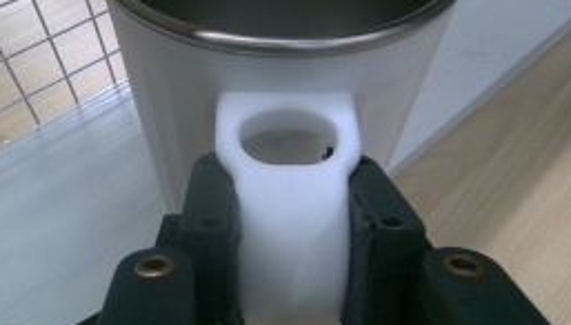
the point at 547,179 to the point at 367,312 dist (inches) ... 8.4
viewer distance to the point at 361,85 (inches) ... 3.9
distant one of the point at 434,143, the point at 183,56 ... point at 434,143
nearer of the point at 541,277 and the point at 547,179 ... point at 541,277
